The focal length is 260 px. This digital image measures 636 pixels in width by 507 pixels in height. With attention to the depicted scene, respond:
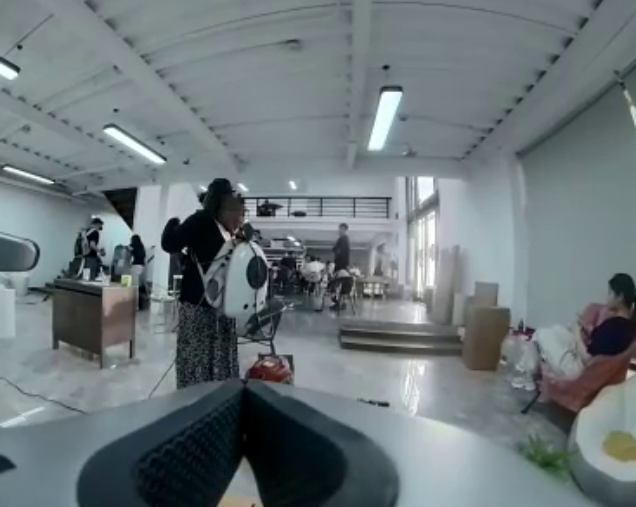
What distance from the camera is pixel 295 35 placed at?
176.4 cm

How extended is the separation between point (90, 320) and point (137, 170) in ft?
11.484

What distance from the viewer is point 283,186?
16.248 feet

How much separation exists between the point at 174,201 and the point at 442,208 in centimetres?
486.9

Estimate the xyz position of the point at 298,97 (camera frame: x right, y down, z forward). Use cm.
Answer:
(-13.7, -170.1, 262.9)

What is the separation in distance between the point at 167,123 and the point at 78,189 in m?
3.219

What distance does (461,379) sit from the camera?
2.611 meters

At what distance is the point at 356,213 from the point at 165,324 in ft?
13.489

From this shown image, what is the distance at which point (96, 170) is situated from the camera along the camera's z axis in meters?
3.732

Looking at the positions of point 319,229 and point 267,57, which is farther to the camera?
point 319,229

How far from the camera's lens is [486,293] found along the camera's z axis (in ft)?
11.637

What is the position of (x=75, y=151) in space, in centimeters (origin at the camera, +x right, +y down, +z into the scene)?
(-403.8, -182.9, 304.3)

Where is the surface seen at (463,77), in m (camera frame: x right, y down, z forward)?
(1.503, -1.659, 2.233)

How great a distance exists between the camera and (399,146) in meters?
3.750

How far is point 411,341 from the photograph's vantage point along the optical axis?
149.38 inches

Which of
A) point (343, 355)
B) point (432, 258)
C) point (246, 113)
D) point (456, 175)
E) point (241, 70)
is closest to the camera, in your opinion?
point (241, 70)

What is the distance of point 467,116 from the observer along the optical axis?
2.906 m

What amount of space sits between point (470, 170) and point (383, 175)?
53.11 inches

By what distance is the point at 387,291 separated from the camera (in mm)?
5564

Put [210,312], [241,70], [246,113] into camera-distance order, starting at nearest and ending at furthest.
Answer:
[210,312], [241,70], [246,113]

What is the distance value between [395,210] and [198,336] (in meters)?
4.744

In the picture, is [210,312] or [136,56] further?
[136,56]

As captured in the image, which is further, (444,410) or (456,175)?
(456,175)
